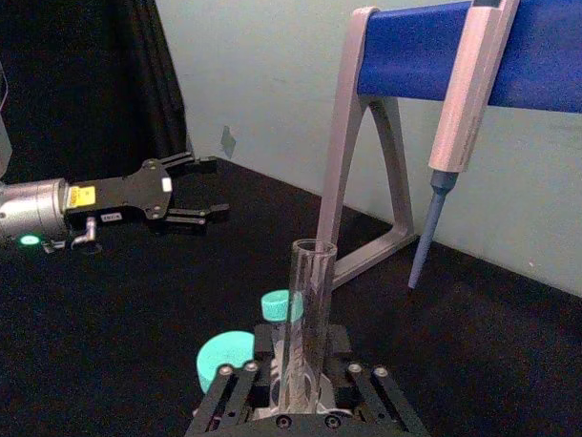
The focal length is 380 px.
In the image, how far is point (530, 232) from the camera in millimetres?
394

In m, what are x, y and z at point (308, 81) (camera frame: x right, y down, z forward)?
(0.027, -0.210, 0.576)

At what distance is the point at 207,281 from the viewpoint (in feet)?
1.452

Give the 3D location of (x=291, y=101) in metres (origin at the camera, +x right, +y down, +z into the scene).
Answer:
(0.001, -0.195, 0.625)

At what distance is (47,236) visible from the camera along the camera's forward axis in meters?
0.341

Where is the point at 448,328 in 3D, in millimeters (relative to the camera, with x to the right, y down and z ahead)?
(146, 102, 350)

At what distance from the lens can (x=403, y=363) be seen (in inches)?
12.61

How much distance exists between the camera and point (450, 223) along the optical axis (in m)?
0.464

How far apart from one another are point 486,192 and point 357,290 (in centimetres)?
17.8

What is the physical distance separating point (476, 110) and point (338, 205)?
160mm

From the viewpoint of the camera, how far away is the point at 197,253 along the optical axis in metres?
0.503

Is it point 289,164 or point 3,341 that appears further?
point 289,164

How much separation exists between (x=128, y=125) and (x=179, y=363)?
0.767 metres

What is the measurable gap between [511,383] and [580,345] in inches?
3.12

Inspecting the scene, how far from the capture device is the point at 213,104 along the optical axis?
32.79 inches

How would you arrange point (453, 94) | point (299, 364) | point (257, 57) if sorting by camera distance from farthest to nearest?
point (257, 57), point (453, 94), point (299, 364)

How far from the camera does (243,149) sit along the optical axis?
80.4cm

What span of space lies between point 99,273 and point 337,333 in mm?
422

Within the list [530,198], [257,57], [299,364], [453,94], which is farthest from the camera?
[257,57]

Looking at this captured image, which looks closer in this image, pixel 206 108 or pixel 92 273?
pixel 92 273

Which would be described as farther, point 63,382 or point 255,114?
point 255,114

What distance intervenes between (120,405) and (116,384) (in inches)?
0.94

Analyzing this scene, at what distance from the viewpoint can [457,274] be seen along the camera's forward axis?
0.420 metres
